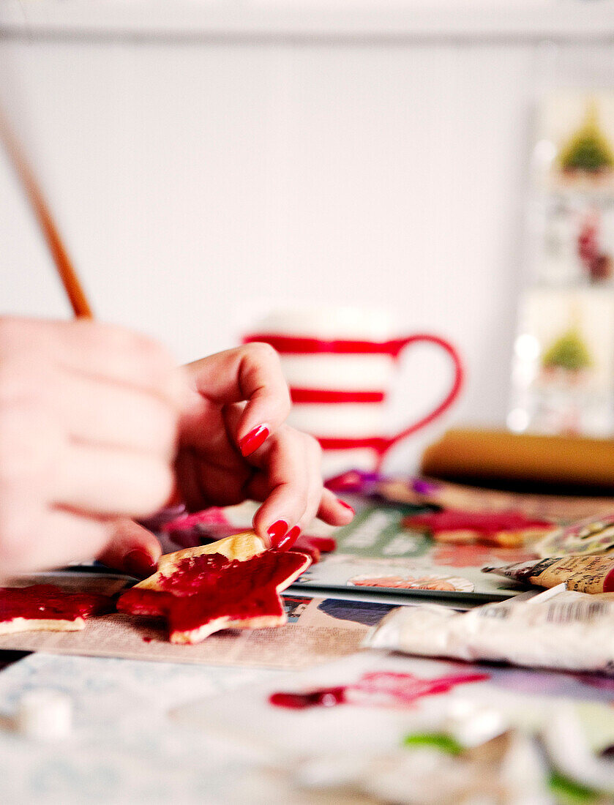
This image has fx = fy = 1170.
What depth would a depth sensor at the camera report for the mug handle near (442,405)?
652 mm
What's the camera's distance to the red and white striped mug near (346,379)?
626 mm
In three-dimensional space, how far apart are the red and white striped mug near (346,379) and the mug handle near (442,405)?
62 mm
Assess if the spot at (566,232) is at a larger distance from the camera than the spot at (88,389).
Yes
Which is farther out, the spot at (541,625) or the spot at (350,348)?
The spot at (350,348)
how far away is the spot at (541,625) from the spot at (88,389)
153 mm
